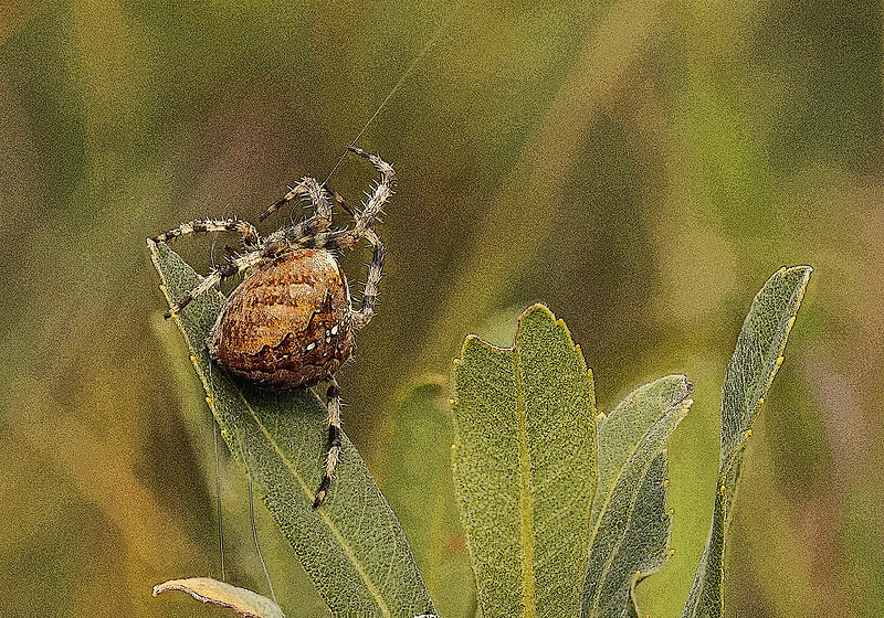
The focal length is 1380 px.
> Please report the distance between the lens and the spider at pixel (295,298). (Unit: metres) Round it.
0.12 metres
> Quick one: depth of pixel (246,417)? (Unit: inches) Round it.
4 inches
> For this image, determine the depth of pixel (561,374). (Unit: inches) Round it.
4 inches
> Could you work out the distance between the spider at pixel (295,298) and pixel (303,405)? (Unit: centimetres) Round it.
1 centimetre
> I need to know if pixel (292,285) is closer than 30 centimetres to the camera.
yes
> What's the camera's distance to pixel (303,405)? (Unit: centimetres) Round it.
12 centimetres
